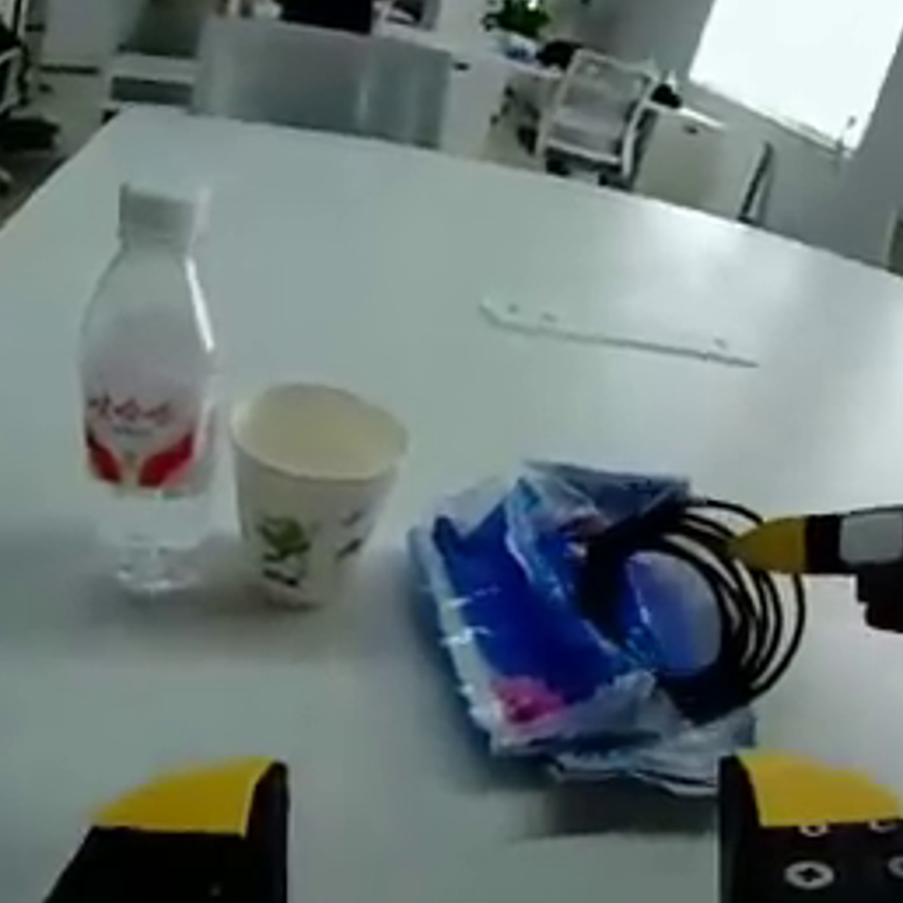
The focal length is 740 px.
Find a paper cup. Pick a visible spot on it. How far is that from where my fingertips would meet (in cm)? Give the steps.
Where the fingertips would meet: at (490, 728), depth ≈ 12.4 cm
Paper cup: at (316, 449), depth ≈ 30.4 cm
Ahead = object depth − fingertip depth = 30.4 − 12.4 = 18.0 cm
Right of the fingertips ≈ -7.6 cm
Down from the fingertips ≈ -4.8 cm
Distance = √(ahead² + right² + down²) = √(18.0² + (-7.6)² + (-4.8)²) = 20.1 cm
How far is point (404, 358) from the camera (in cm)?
53.3
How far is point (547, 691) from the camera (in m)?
0.288
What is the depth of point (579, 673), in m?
0.287
